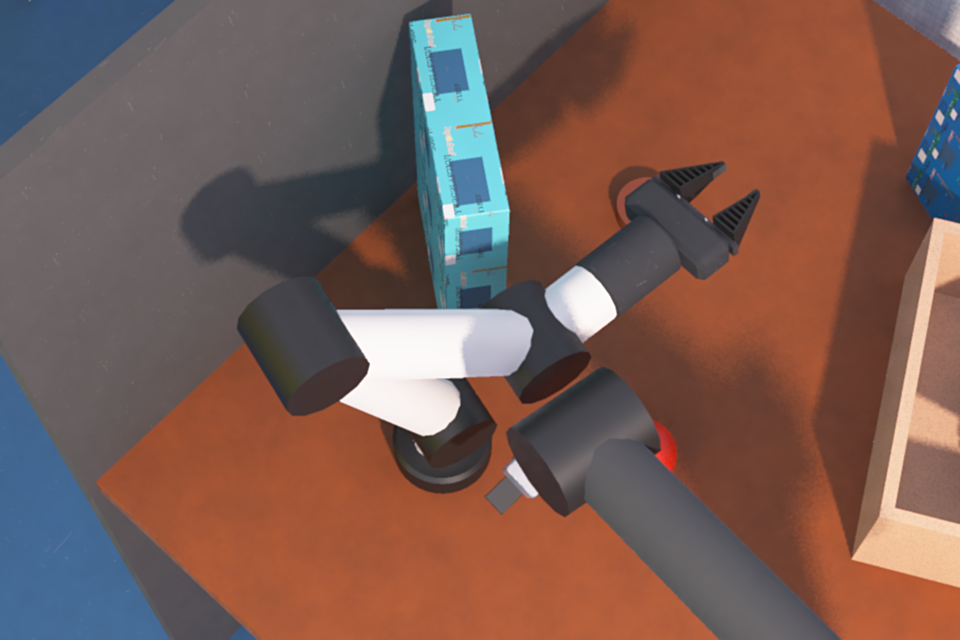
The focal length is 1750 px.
Q: What's the camera's distance to the surface at 307,501?
A: 1.62 m
Q: please estimate depth for the box near 457,165
A: 1.43 m
Q: camera to the surface at 911,106 distance pls
A: 1.81 m
Q: For this image, determine the depth of the surface at 938,166.
A: 1.69 m
Q: Estimate how far from the lens the surface at 841,634 is.
A: 1.57 m
Q: How far does the camera sit from the surface at 514,247?
A: 1.74 m
Q: Judging from the image, how far is the surface at 307,501 from the box near 457,165?
A: 0.38 m
Q: Quick check: how far is the surface at 840,610 from the surface at 841,634?
A: 0.02 m
